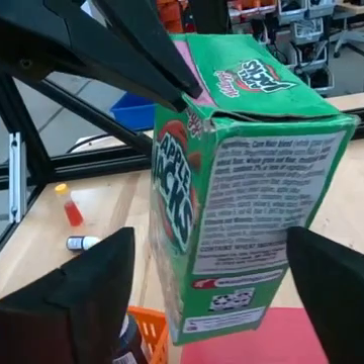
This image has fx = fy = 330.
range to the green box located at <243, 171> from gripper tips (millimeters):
31
